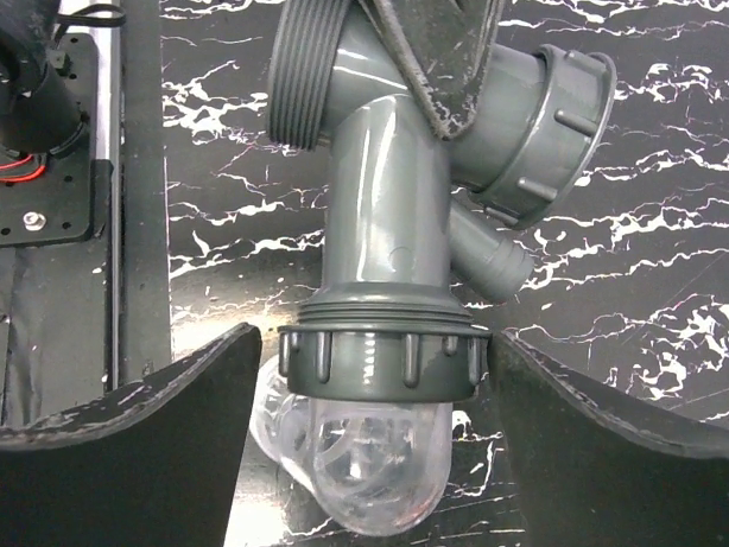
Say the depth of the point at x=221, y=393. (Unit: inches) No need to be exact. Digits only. 4
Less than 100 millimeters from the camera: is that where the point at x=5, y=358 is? nope
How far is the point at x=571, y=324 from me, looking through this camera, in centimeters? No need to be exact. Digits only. 37
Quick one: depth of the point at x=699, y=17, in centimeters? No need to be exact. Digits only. 54
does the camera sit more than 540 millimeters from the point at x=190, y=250 nope
